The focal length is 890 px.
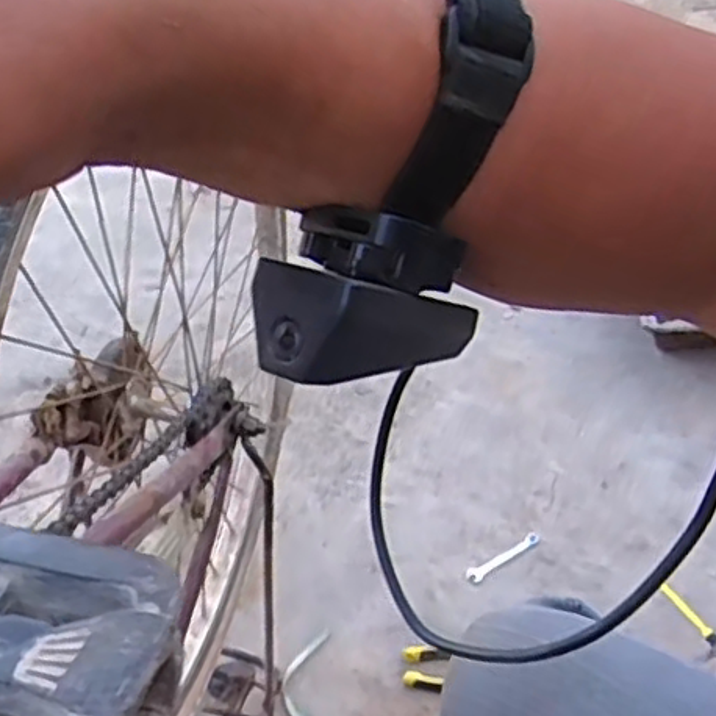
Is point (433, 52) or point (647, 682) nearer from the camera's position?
point (433, 52)

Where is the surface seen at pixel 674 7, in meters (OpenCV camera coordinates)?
(0.840, -0.933, 2.435)

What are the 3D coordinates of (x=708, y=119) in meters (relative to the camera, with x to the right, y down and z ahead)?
(0.099, -0.067, 0.259)

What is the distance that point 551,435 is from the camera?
1.223m

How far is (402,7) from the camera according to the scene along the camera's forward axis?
21.0 cm

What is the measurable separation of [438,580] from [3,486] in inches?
26.60

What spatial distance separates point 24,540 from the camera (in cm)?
20.9

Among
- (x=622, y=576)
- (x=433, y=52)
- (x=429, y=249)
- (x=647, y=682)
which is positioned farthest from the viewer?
(x=622, y=576)

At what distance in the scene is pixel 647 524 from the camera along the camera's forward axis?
1177 millimetres

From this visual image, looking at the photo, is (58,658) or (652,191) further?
(652,191)

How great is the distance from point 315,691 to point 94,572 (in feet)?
2.735

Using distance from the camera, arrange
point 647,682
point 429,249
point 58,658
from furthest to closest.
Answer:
point 647,682 > point 429,249 > point 58,658

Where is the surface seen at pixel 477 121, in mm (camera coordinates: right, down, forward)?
(30, -59, 227)

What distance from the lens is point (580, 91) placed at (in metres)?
0.243

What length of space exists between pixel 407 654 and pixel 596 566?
0.278m

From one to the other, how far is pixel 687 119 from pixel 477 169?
2.57 inches

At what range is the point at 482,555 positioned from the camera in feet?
3.691

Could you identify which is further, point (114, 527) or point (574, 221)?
point (114, 527)

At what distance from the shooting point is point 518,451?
1219mm

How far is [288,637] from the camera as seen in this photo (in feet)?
3.295

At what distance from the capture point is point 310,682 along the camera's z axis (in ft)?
3.196

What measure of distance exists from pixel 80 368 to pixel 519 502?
0.714 metres
